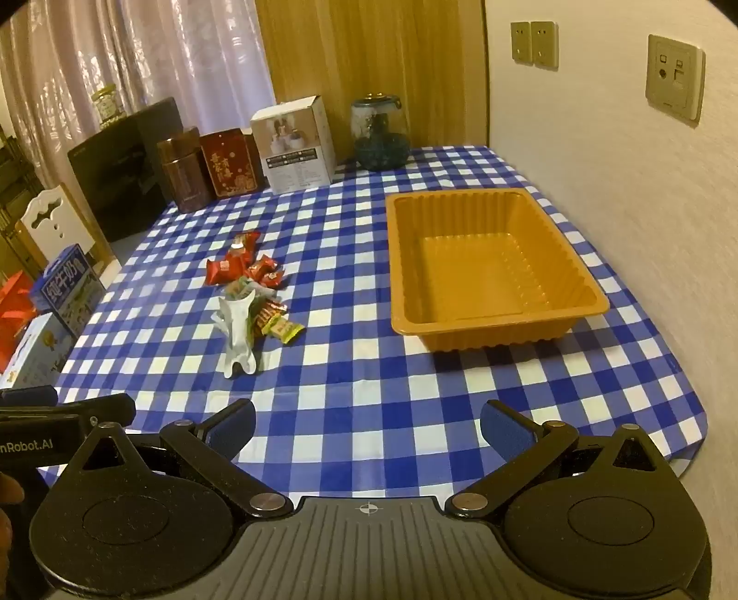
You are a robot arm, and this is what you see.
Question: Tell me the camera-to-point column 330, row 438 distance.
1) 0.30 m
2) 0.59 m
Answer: 1)

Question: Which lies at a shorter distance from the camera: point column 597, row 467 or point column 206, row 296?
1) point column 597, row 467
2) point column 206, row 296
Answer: 1)

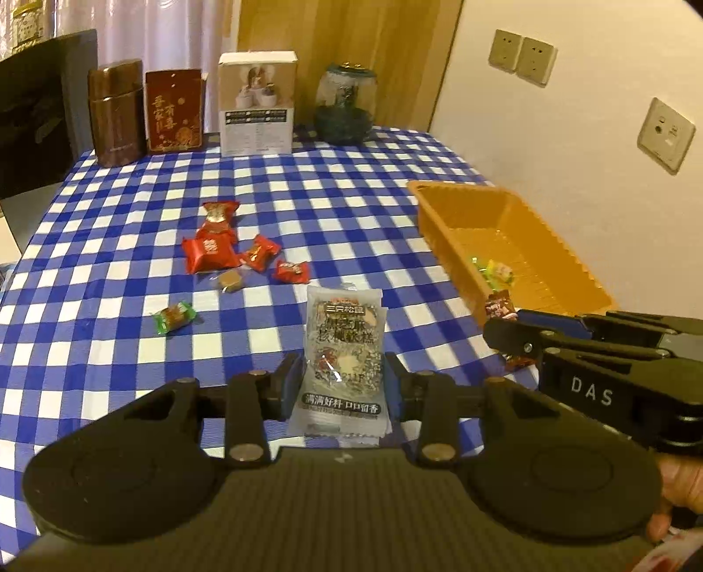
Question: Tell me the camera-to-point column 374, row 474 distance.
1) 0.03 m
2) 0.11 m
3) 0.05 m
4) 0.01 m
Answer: 3)

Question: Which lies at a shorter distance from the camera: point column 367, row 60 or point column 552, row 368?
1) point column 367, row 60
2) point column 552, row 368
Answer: 2)

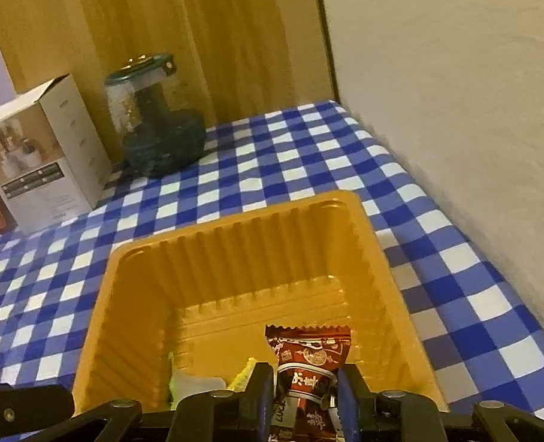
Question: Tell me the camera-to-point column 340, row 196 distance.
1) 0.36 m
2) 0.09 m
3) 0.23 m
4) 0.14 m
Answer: 1)

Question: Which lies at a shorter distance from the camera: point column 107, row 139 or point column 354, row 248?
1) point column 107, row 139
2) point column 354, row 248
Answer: 2)

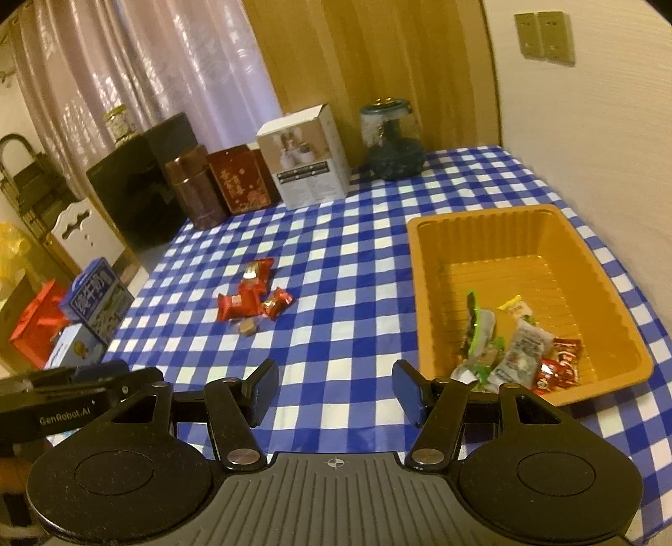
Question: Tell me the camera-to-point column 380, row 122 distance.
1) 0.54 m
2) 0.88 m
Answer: 1)

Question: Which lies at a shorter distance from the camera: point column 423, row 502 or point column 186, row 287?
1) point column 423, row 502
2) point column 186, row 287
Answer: 1)

